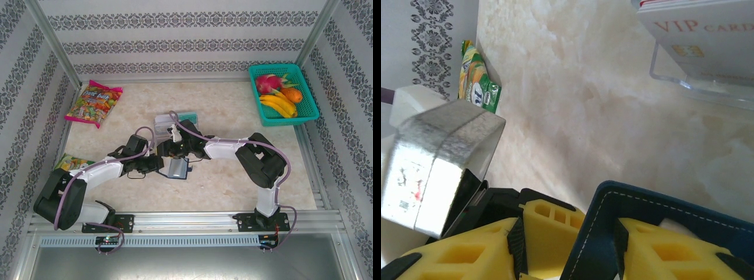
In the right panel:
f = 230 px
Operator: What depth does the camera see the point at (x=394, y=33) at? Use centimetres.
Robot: About 42.4 centimetres from the camera.
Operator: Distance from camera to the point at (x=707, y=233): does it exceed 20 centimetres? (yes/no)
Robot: no
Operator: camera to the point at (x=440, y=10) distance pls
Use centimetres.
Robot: About 44.7 centimetres.
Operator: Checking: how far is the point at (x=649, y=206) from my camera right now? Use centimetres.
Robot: About 8.5 centimetres from the camera.
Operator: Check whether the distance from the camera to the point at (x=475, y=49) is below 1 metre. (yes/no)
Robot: yes
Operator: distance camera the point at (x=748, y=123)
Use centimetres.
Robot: It's 10.1 centimetres away.
